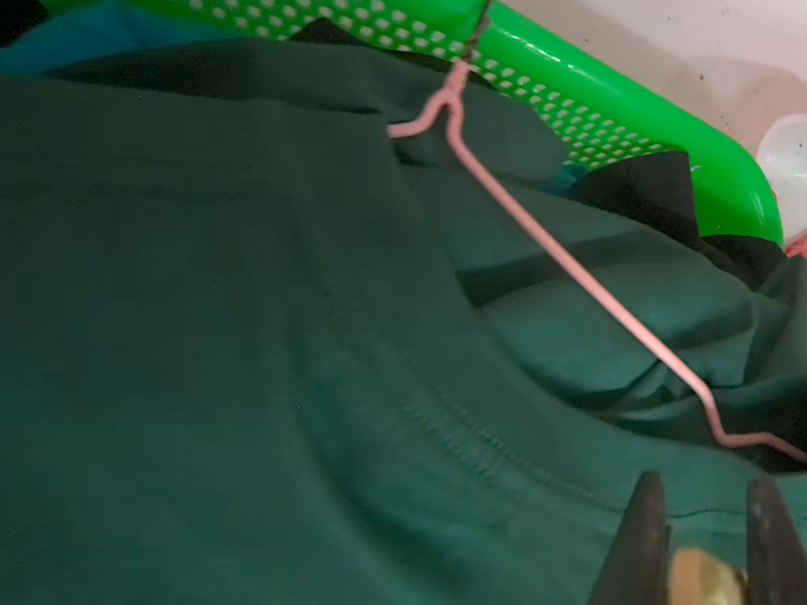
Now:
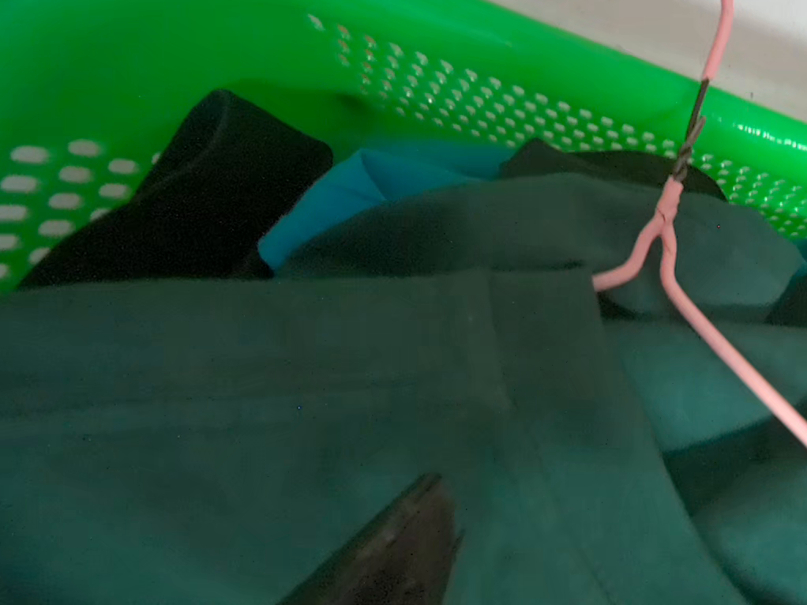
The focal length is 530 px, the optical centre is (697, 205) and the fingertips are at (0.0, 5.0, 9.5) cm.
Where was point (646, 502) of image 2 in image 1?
[433, 284]
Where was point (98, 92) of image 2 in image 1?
out of view
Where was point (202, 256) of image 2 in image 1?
out of view
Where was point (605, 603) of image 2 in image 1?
[393, 351]
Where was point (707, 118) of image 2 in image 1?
[493, 25]
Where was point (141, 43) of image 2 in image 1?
out of view
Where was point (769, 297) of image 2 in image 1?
[538, 174]
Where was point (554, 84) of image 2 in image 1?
out of view
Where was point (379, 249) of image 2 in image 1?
[159, 81]
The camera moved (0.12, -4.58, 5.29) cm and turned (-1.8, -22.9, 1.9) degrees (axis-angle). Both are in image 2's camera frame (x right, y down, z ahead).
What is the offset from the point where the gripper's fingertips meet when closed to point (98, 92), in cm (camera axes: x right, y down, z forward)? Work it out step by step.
In image 1: out of view, so can't triangulate
Depth by eye ~ 14.6 cm
Right of the camera ~ -16.6 cm
Down from the camera ~ -2.9 cm
From the fingertips = (right, down, depth) - fingertips = (-16.6, -2.9, 14.6) - (0.0, 5.0, 9.5) = (-16.6, -7.9, 5.1) cm
Would closing now pinch that exact spot? no
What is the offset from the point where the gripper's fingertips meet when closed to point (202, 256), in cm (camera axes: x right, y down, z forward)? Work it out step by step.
In image 1: out of view, so can't triangulate
Depth by eye ~ 16.4 cm
Right of the camera = (x - centre x) * depth / focal length = (202 - 697) * 16.4 / 530 = -15.3 cm
Down from the camera = (y - centre y) * depth / focal length = (256 - 205) * 16.4 / 530 = 1.6 cm
From the fingertips = (right, down, depth) - fingertips = (-15.3, 1.6, 16.4) - (0.0, 5.0, 9.5) = (-15.3, -3.4, 6.9) cm
Would closing now pinch that exact spot? no
